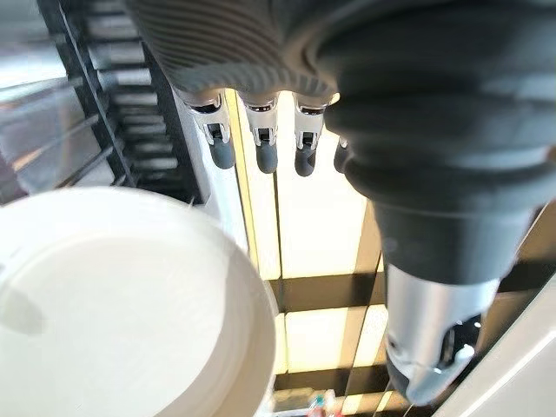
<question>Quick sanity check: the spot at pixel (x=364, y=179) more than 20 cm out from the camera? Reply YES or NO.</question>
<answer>NO</answer>
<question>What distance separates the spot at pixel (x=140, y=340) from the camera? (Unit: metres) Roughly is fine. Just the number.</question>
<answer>0.19</answer>
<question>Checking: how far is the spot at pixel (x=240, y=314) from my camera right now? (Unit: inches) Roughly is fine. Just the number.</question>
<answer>8</answer>
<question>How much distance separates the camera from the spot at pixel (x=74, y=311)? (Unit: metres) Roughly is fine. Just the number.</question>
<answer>0.19</answer>
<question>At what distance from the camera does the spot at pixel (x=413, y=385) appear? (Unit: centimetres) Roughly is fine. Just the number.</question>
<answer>8</answer>
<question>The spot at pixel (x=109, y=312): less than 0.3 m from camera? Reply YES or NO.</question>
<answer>YES</answer>
